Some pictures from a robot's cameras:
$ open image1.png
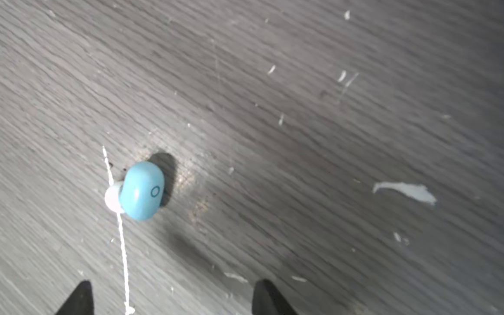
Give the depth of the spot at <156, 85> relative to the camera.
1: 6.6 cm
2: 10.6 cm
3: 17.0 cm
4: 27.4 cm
2

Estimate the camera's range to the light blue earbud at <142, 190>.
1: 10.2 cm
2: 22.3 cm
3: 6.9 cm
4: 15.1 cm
1

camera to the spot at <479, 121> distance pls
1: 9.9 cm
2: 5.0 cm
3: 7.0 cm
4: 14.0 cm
1

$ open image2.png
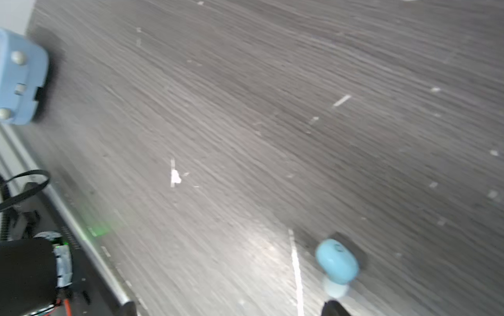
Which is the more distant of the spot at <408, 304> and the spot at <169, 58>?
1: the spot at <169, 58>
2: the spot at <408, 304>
1

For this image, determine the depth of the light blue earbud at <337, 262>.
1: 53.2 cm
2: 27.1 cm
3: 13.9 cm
3

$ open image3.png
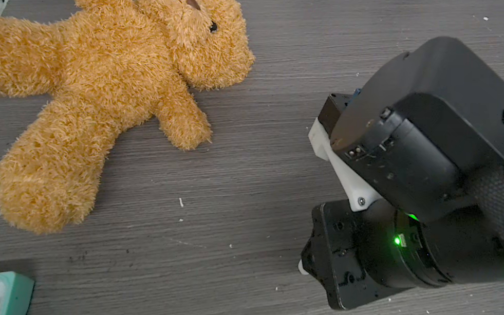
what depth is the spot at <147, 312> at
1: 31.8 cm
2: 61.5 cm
1

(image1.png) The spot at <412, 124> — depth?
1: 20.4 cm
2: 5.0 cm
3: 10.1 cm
3

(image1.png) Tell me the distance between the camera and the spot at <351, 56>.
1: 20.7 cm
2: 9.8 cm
2

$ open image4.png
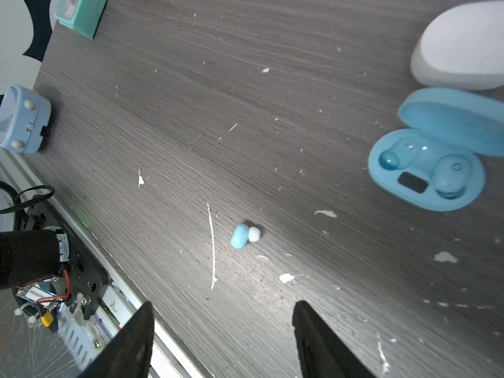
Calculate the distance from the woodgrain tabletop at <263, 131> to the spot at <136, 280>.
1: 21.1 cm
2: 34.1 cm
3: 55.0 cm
1

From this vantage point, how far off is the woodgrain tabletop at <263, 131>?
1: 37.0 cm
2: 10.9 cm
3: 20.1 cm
3

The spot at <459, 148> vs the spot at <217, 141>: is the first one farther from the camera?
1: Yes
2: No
2

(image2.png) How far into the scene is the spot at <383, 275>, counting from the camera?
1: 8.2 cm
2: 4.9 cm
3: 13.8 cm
3

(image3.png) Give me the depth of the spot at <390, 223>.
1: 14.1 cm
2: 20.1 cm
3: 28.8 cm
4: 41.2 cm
2

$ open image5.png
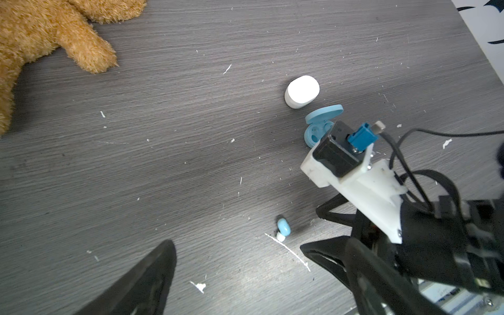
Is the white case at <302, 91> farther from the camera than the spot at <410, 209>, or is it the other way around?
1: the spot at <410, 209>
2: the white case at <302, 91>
2

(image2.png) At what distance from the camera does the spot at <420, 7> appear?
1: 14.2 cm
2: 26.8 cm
1

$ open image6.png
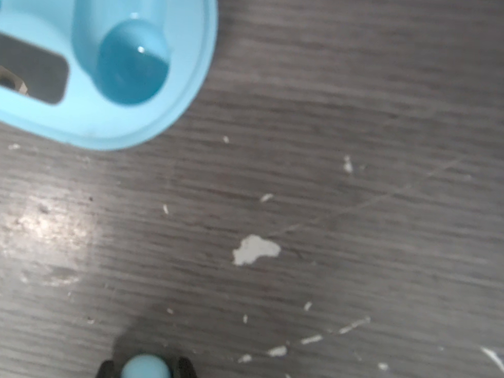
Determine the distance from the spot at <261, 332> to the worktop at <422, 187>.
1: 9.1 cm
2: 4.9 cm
2

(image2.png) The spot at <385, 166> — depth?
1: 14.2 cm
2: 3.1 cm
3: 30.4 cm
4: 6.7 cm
1

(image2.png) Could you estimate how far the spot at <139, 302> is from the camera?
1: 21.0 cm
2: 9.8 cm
1

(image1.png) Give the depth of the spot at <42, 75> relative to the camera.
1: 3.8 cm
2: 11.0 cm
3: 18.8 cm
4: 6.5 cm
2

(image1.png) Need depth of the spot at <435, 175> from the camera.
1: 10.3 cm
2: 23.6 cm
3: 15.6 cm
1

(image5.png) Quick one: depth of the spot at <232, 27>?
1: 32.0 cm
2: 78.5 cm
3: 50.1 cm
1

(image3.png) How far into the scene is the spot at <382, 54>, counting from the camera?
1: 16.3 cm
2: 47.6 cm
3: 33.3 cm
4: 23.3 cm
2

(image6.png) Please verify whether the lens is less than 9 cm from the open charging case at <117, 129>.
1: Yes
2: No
1

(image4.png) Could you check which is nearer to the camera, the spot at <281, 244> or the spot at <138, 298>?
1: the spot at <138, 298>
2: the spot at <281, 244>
2

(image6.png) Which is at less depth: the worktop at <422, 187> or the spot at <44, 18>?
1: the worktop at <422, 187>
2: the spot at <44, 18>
2

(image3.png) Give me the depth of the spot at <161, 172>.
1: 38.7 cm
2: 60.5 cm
1

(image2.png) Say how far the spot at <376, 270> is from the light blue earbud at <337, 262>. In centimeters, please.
2.1 cm

